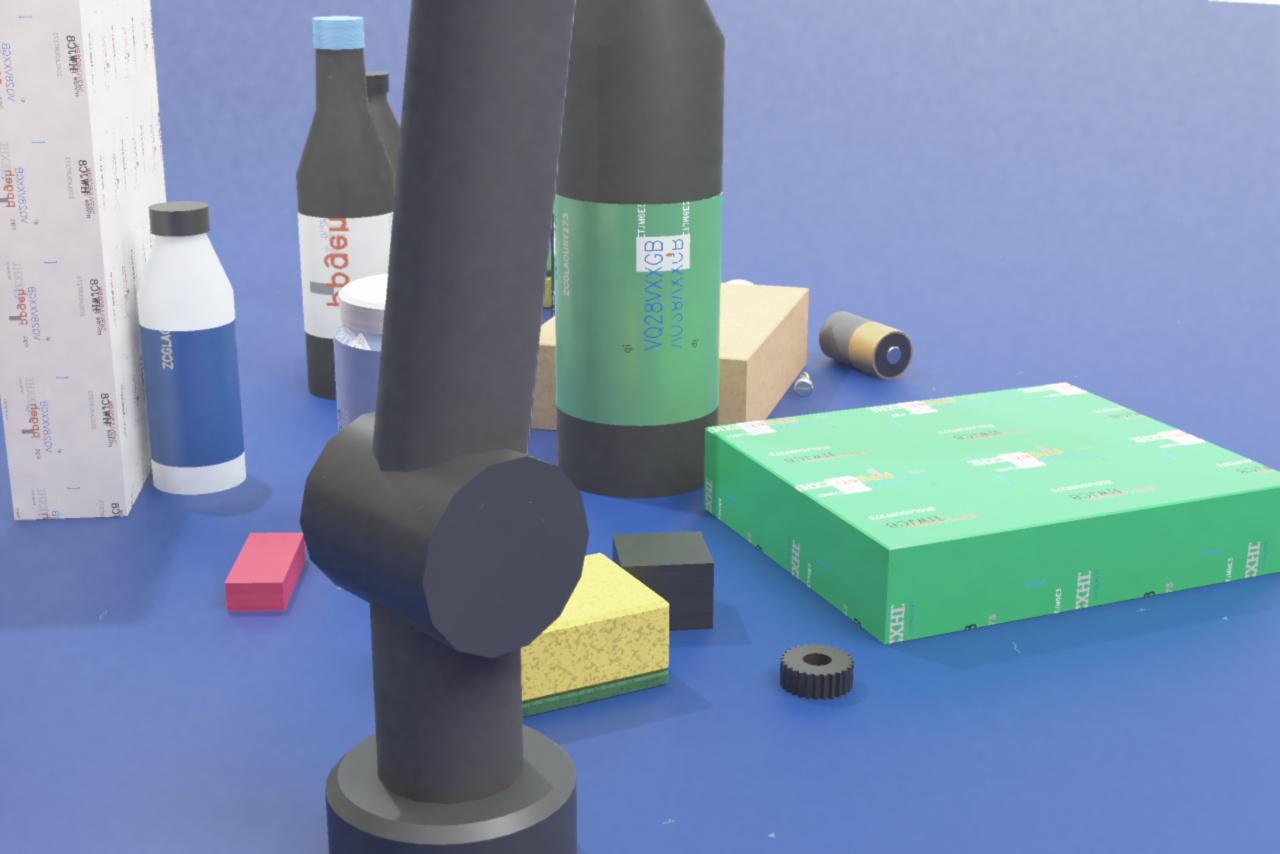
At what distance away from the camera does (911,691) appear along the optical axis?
67.3cm

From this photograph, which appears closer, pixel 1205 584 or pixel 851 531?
pixel 851 531

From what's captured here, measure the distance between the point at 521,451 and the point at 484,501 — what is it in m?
0.027

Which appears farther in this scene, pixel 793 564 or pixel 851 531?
pixel 793 564

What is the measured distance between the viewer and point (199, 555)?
0.809 metres

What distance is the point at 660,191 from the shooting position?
2.759 ft

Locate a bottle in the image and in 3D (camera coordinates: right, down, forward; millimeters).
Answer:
(339, 193), at (-181, -140, 1019)

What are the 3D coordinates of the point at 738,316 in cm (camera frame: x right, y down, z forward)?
(6.1, -6.9, 105.1)

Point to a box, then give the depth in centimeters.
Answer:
[990,507], 74.7 centimeters

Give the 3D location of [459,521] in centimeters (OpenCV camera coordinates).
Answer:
(-5.1, 2.7, 47.8)

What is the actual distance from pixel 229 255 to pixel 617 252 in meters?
0.729

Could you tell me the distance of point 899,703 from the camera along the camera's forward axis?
26.08 inches

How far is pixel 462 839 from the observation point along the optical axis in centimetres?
50.6

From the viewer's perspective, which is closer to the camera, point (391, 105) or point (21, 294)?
point (21, 294)

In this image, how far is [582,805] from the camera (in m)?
0.587

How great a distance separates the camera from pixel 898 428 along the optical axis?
858 millimetres

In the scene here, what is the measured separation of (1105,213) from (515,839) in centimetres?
133.3

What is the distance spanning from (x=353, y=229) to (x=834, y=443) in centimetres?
35.5

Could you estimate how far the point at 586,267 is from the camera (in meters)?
0.859
